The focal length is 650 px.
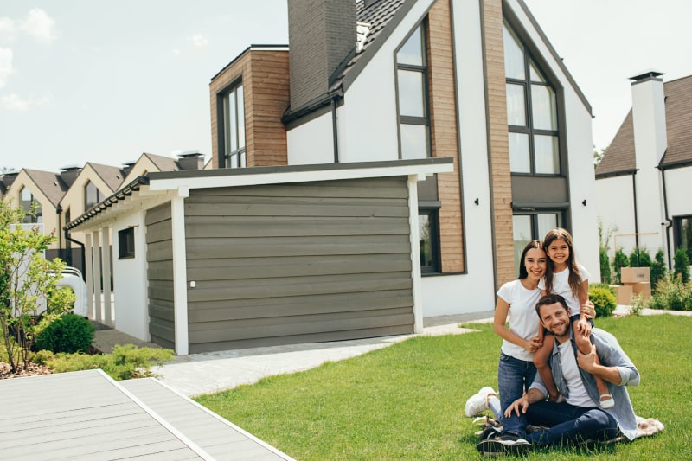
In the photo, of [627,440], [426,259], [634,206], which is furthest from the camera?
[634,206]

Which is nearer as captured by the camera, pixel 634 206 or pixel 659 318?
pixel 659 318

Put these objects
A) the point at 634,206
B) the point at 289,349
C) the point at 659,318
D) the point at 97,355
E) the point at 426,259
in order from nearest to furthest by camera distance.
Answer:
the point at 97,355 → the point at 289,349 → the point at 659,318 → the point at 426,259 → the point at 634,206

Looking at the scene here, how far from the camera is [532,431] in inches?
189

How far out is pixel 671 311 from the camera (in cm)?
1423

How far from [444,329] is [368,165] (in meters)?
3.35

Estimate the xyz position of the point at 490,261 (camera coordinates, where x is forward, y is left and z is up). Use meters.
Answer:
(15.23, -3.37, -0.73)

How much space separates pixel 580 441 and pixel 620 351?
724 mm

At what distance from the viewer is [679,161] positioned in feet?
69.8

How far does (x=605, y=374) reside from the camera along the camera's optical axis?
4.58 m

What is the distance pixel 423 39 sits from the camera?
15.1m

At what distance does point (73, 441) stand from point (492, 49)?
45.8ft

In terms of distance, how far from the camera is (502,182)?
1564 cm

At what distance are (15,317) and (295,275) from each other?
4073 mm

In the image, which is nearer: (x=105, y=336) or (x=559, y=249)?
(x=559, y=249)

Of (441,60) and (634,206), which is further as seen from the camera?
(634,206)

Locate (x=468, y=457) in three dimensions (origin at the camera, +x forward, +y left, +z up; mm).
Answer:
(4469, -840, -1556)

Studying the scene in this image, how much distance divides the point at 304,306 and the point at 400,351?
2.02 m

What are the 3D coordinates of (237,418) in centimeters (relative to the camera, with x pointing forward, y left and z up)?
(575, 96, -166)

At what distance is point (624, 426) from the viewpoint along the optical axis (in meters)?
4.65

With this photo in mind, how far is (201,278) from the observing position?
32.3 feet

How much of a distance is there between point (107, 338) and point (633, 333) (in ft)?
31.6

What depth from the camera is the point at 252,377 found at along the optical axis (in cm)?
777
